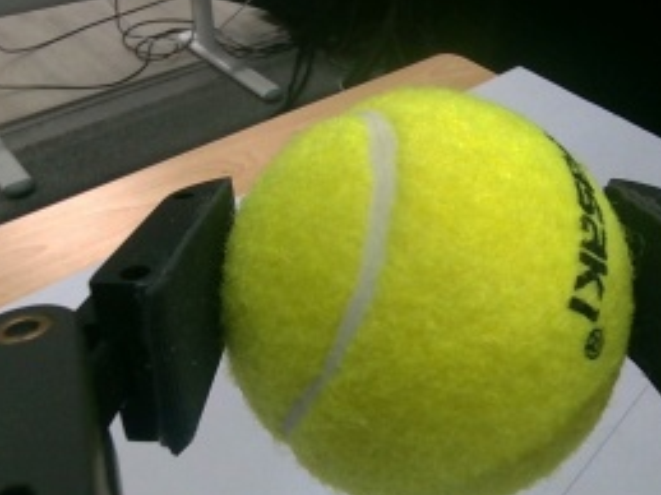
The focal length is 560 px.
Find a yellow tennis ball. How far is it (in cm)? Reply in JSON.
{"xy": [424, 299], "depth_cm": 5.8}
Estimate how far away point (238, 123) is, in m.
1.74
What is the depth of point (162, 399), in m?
0.07
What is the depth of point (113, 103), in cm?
175.2
